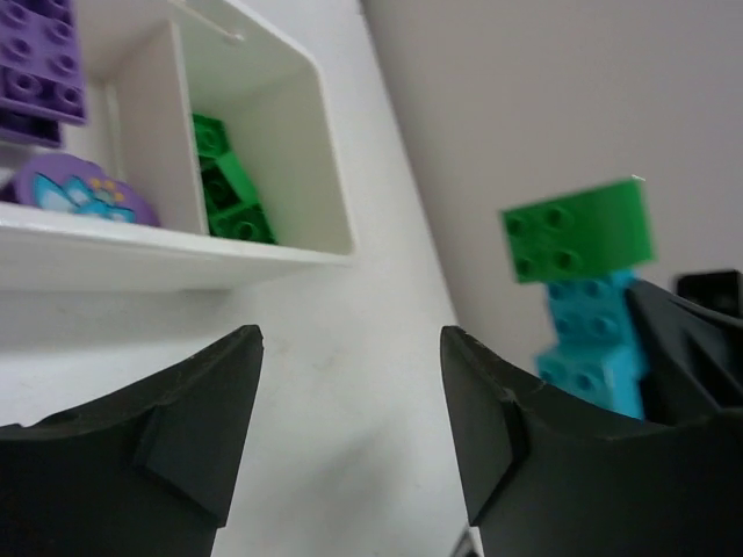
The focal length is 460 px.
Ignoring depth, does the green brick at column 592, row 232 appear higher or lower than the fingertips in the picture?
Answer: The green brick at column 592, row 232 is higher in the picture.
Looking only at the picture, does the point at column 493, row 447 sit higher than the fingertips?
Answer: No.
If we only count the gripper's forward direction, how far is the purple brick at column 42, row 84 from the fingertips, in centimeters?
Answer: The axial distance from the jaws to the purple brick at column 42, row 84 is 10.1 centimeters.
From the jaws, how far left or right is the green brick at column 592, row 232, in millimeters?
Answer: I need to move sideways to line up with the green brick at column 592, row 232, and the move is 84 millimeters right.
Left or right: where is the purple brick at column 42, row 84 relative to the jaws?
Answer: To bring the tool in line with the purple brick at column 42, row 84, nudge it left.
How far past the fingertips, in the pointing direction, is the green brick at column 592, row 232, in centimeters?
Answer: In the pointing direction, the distance still to close between the jaws and the green brick at column 592, row 232 is 3.4 centimeters.
